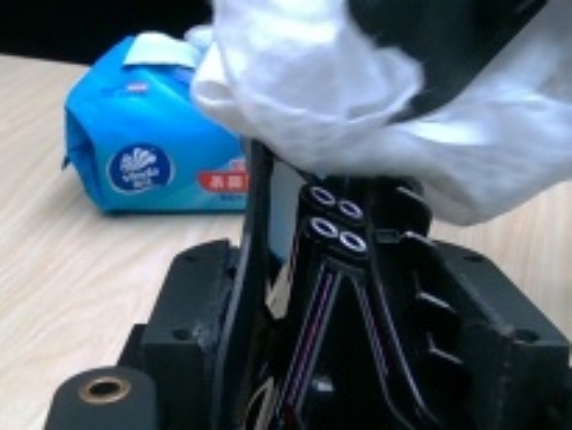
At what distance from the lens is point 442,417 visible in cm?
7.6

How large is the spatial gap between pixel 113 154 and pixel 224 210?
0.237 feet

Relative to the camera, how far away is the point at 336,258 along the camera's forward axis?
81 mm

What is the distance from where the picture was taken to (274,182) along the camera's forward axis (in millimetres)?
90

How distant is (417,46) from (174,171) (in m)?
0.258

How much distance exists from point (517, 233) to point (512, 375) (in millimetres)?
296

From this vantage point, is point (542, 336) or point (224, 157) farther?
point (224, 157)

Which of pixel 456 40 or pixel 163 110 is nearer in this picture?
pixel 456 40

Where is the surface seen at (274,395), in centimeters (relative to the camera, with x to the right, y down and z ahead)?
(-0.2, 2.4, 8.0)

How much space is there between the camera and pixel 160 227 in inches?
13.61

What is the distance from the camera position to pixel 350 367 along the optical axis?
7.8cm

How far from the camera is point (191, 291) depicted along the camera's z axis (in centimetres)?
8.4

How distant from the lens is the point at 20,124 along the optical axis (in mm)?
458

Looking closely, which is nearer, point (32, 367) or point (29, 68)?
point (32, 367)

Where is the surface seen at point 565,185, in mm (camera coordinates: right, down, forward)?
(179, -18, 393)

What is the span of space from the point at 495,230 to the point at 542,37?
10.01 inches

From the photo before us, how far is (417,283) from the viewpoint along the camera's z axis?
8.8 centimetres
